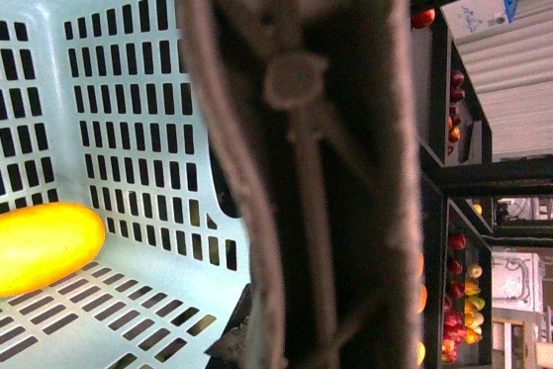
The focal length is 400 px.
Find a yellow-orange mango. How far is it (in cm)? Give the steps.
Pixel: (24, 249)
Edge pixels: (14, 210), (40, 288)
Size in pixels = √((40 - 14)² + (288 - 210)²) = 82 px
True size ≈ 5.9 cm
Depth = focal length · true size / size in pixels = 400 · 5.9 / 82 = 28.8 cm
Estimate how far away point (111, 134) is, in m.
0.307
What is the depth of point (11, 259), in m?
0.262
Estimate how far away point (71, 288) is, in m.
0.297
